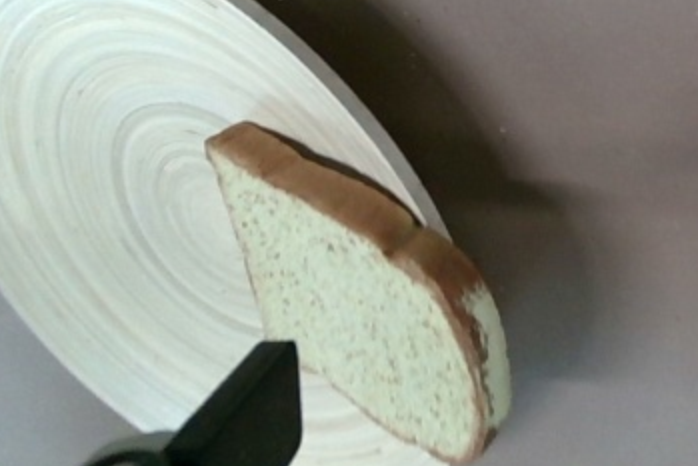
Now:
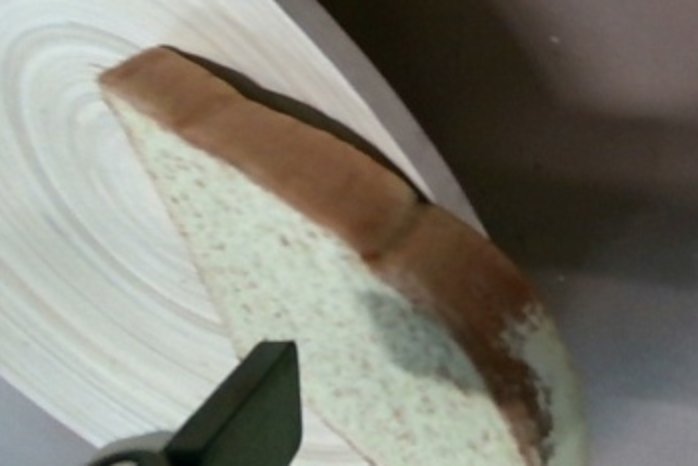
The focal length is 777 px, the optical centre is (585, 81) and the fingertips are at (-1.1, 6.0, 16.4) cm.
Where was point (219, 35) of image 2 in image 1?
[288, 115]
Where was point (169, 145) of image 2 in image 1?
[253, 186]
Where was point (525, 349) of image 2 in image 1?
[474, 309]
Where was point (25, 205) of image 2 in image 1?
[107, 231]
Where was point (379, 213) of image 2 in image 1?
[394, 228]
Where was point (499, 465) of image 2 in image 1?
[455, 385]
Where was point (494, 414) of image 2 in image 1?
[455, 347]
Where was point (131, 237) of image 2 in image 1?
[187, 257]
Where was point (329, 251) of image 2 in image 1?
[361, 251]
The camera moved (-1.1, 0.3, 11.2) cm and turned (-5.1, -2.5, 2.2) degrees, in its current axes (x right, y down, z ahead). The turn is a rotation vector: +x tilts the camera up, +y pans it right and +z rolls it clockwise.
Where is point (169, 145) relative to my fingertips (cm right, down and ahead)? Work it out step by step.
Same point in image 1: (253, 186)
Lens distortion: small
Without the rotation = (253, 186) rotated by (5.1, 2.5, -2.2) degrees = (298, 127)
Shift in x = 298 - 169 = 129 px
Pixels from centre = 298 - 585 = -287 px
Depth = (focal length * move right - pixels from centre * move ahead) / shift = (777 * (-1.1) - (-287) * 11.2) / 129 = (-854.7 - (-3214.4)) / 129 = 2359.7 / 129 = 18.3 cm
Right of the camera = (x - centre x) * depth / focal length = (169 - 585) * 18.3 / 777 = -9.8 cm
Down from the camera = (y - centre y) * depth / focal length = (145 - 81) * 18.3 / 777 = 1.5 cm
Offset = (right, down, depth) - fingertips = (-9.8, 1.5, 18.3) - (-1.1, 6.0, 16.4) = (-8.7, -4.5, 1.9) cm
Between the fingers? no
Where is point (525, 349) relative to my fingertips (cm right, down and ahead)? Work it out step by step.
Same point in image 1: (474, 309)
Lens distortion: small
Without the rotation = (474, 309) rotated by (5.1, 2.5, -2.2) degrees = (518, 238)
Shift in y = 238 - 349 = -111 px
Pixels from centre = 238 - 81 = 157 px
Depth = (focal length * move down - pixels from centre * move ahead) / shift = (777 * 0.3 - 157 * 11.2) / (-111) = (233.1 - 1758.4) / (-111) = -1525.3 / (-111) = 13.7 cm
Right of the camera = (x - centre x) * depth / focal length = (525 - 585) * 13.7 / 777 = -1.1 cm
Down from the camera = (y - centre y) * depth / focal length = (349 - 81) * 13.7 / 777 = 4.7 cm
Offset = (right, down, depth) - fingertips = (-1.1, 4.7, 13.7) - (-1.1, 6.0, 16.4) = (0.0, -1.3, -2.7) cm
Between the fingers? maybe
